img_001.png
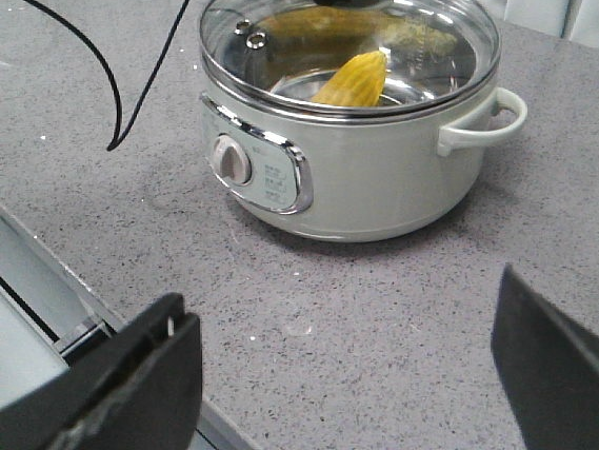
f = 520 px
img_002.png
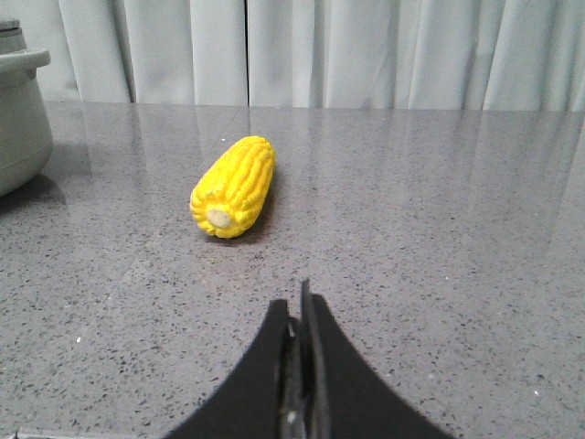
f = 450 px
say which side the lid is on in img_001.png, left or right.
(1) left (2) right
2
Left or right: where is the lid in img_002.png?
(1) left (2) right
1
